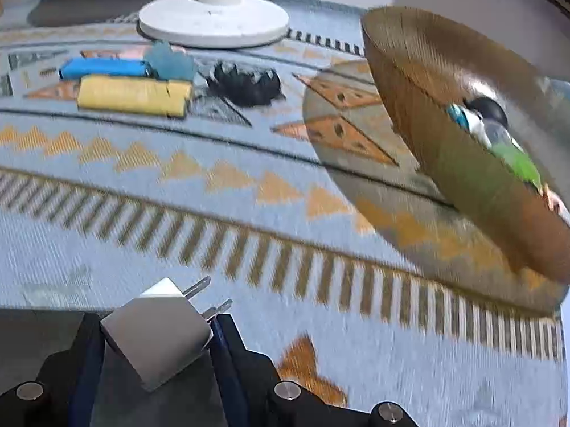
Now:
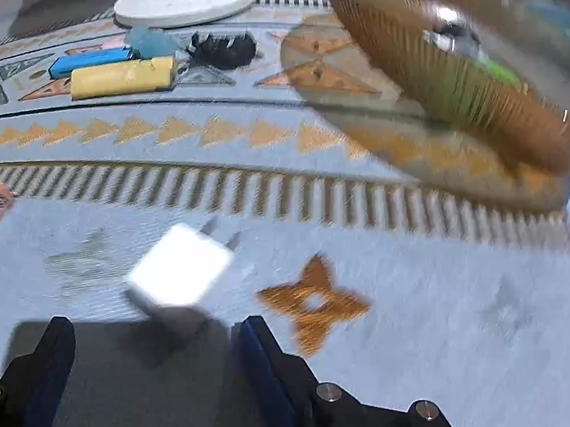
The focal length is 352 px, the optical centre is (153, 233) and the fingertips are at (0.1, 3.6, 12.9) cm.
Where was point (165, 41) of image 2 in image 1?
[186, 63]
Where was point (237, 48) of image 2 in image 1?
[261, 87]
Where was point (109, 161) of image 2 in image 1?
[106, 189]
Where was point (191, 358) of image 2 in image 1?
[158, 408]
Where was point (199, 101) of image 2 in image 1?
[212, 138]
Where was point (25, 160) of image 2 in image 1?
[19, 168]
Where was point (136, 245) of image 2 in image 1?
[120, 291]
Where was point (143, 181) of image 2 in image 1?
[138, 220]
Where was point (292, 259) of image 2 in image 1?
[280, 337]
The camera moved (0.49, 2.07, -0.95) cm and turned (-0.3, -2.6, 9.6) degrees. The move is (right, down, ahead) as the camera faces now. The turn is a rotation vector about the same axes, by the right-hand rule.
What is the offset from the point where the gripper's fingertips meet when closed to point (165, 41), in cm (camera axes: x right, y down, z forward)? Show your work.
In image 1: (186, 63)
Lens distortion: too large to triangulate
Depth ≈ 24.7 cm
Right of the camera ≈ 0.9 cm
Down from the camera ≈ -15.2 cm
Offset = (right, down, depth) - fingertips = (0.9, -15.2, 24.7) - (0.1, 3.6, 12.9) = (0.8, -18.8, 11.8) cm
If I closed now, would that point be between the fingertips? no
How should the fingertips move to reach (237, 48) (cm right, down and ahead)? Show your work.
In image 1: (261, 87)
Lens distortion: too large to triangulate
Depth ≈ 21.7 cm
Right of the camera ≈ 5.9 cm
Down from the camera ≈ -13.0 cm
Offset = (right, down, depth) - fingertips = (5.9, -13.0, 21.7) - (0.1, 3.6, 12.9) = (5.8, -16.6, 8.8) cm
If I closed now, would that point be between the fingertips? no
